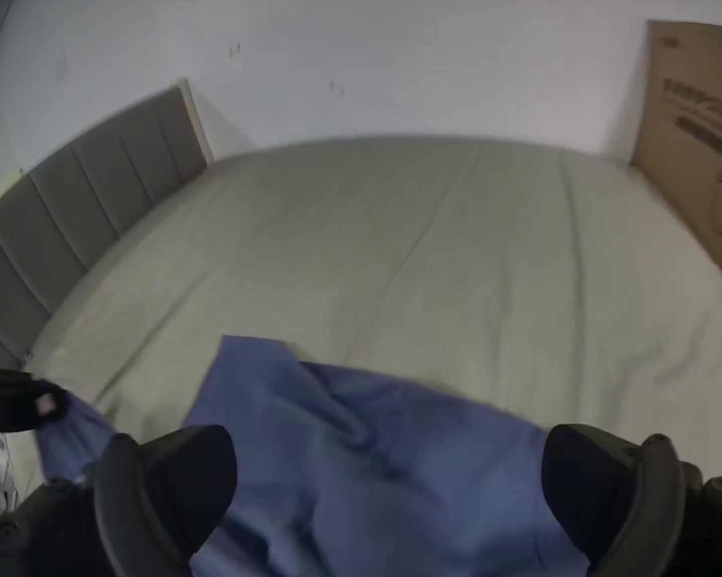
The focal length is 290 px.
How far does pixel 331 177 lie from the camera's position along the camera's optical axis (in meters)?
0.594

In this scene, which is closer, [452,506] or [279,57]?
[452,506]

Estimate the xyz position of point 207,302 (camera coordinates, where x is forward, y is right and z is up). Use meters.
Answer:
(0.353, -0.207, -0.017)

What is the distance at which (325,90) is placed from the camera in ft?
2.413

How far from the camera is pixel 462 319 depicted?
27.7cm

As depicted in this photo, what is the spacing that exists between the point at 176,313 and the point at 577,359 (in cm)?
48.4

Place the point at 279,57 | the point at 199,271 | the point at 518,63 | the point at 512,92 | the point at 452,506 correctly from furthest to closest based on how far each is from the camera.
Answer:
the point at 279,57, the point at 512,92, the point at 518,63, the point at 199,271, the point at 452,506

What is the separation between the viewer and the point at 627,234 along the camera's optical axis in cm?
34.3

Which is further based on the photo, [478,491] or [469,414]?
[469,414]

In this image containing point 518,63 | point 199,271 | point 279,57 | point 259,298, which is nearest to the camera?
point 259,298

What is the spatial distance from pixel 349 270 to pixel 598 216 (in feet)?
1.479

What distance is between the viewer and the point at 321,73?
0.698 m

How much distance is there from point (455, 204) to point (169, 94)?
1042 millimetres

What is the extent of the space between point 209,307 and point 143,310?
0.462ft

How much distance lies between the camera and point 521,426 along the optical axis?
18.7cm

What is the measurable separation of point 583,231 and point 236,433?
21.06 inches

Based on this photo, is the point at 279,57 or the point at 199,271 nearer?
the point at 199,271

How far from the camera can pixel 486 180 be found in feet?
1.661

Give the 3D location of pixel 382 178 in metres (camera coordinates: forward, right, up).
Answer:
(0.552, 0.041, 0.222)

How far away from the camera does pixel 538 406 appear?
0.197 meters

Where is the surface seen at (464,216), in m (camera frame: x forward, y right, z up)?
(0.415, 0.158, 0.112)

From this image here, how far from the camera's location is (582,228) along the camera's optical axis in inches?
14.32

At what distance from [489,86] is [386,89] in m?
0.290
